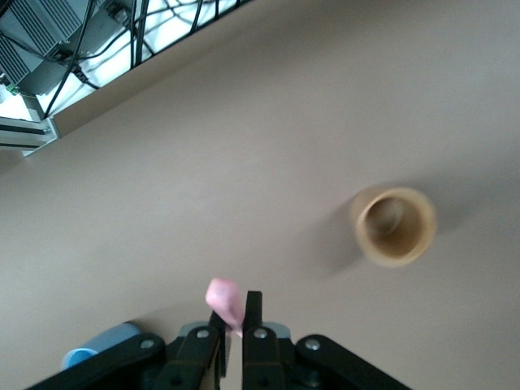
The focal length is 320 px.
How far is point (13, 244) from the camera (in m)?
0.601
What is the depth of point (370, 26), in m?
0.442
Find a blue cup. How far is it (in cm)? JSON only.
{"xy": [116, 335], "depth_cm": 51.5}
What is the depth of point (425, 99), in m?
0.439
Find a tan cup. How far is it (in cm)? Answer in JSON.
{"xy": [394, 221], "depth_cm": 45.6}
